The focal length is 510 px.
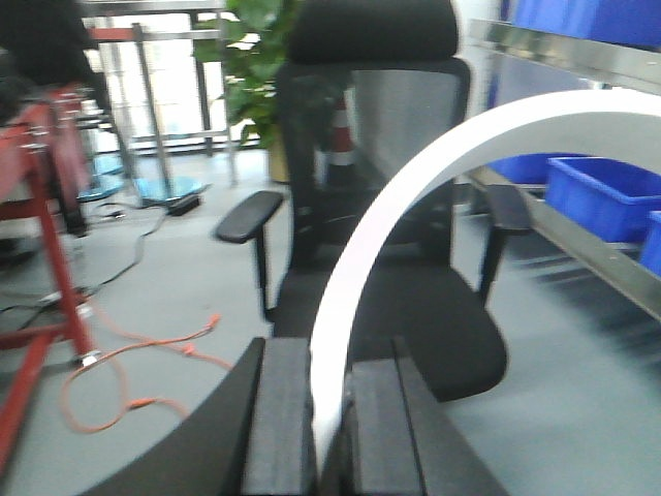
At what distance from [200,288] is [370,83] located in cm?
118.5

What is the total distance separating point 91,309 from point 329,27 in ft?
4.606

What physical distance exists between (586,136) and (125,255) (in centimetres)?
240.2

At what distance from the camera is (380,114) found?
1.225 m

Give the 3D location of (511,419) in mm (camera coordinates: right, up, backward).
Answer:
(535, -537, -1423)

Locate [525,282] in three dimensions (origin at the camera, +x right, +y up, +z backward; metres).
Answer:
(0.799, -0.222, -1.983)

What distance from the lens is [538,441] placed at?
135.2cm

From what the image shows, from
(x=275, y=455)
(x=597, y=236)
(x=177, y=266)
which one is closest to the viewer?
(x=275, y=455)

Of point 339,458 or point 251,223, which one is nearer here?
point 339,458

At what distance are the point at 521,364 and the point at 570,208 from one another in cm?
52.6

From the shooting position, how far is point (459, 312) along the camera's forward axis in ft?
3.676

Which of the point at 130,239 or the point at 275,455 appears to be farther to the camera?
the point at 130,239

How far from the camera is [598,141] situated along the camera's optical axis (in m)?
0.130

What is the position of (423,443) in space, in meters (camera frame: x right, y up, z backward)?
(0.015, -0.031, -0.074)

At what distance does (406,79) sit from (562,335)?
3.495 ft

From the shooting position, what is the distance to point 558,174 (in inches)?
65.89

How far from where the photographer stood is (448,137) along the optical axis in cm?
12.0

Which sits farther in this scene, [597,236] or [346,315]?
[597,236]

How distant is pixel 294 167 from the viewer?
1272 mm

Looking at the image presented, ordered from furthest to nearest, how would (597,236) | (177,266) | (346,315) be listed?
1. (177,266)
2. (597,236)
3. (346,315)

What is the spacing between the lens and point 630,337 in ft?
5.616

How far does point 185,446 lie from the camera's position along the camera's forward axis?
0.073 meters

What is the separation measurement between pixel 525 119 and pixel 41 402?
1.708 metres
